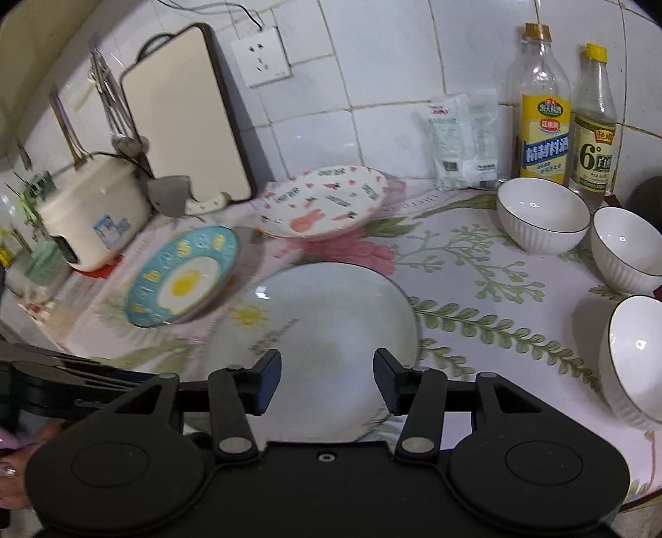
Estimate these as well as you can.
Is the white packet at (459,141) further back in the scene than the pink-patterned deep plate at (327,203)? no
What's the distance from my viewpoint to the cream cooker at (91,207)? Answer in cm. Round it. 49 centimeters
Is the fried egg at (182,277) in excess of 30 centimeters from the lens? yes
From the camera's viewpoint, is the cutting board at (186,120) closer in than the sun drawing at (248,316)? no
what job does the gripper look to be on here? It looks like it's handling or arranging dishes on the counter, though nothing is between the jaws yet.
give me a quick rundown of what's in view A kitchen counter with a floral cover, seen over a black two-jaw gripper. Plates sit in the middle, white bowls on the right, and two bottles and a white packet stand by the tiled wall. On the left there's a cream cooker, with utensils and a cutting board leaning against the tiles.
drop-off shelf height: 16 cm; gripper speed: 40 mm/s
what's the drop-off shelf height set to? The drop-off shelf height is 16 cm.
